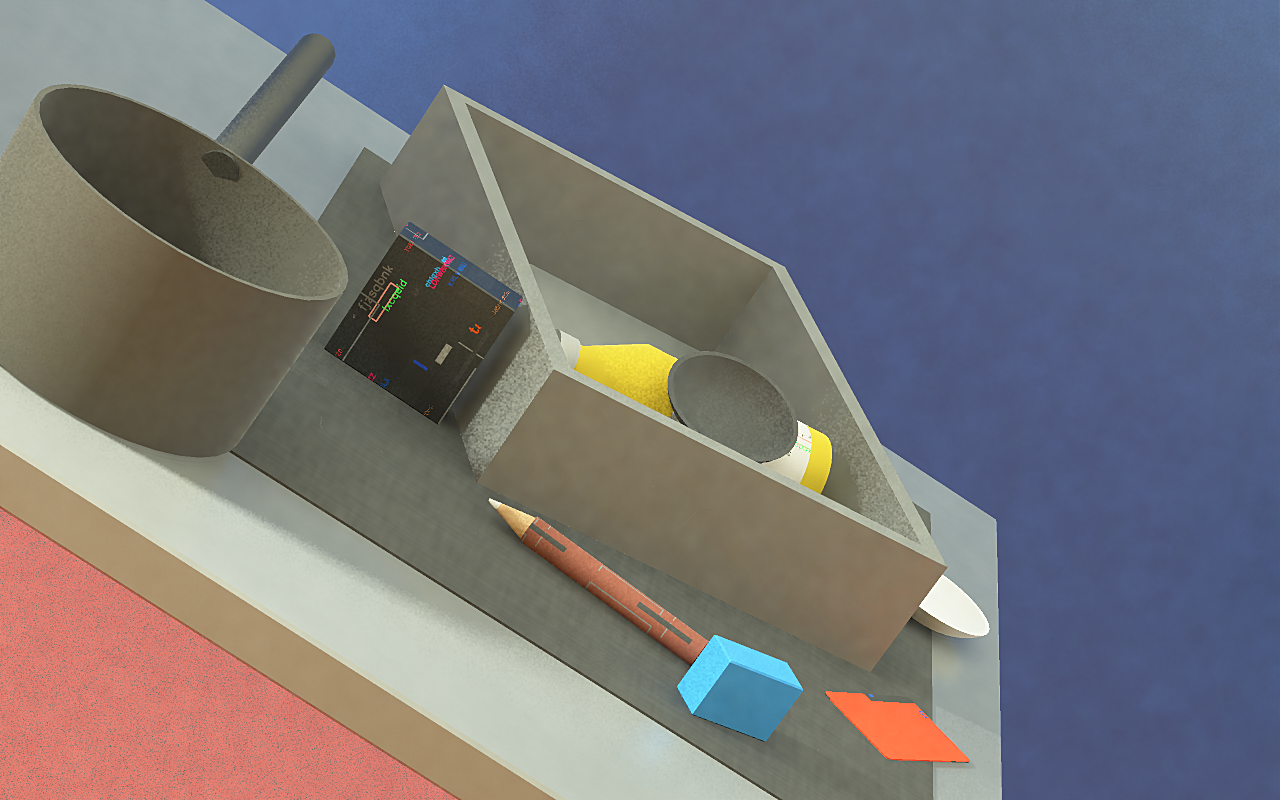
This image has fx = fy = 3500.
Question: Which one is deeper in the image, the pot seen at (x=141, y=297) or the spot at (x=195, y=641)? Format: JSON
Answer: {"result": "spot at (x=195, y=641)"}

Question: how far apart the pot seen at (x=141, y=297) and the block seen at (x=739, y=688)
Answer in meters. Roughly is fine. Format: JSON
Answer: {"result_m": 0.4}

Question: Tell me the distance between the camera and the bowl seen at (x=732, y=405). Answer in meters. Roughly is fine. Format: JSON
Answer: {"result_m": 2.0}

Question: Report the point-to-point distance between the bowl seen at (x=732, y=405) and the marker seen at (x=604, y=584). Answer in meters. Roughly is fine. Format: JSON
Answer: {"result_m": 0.2}

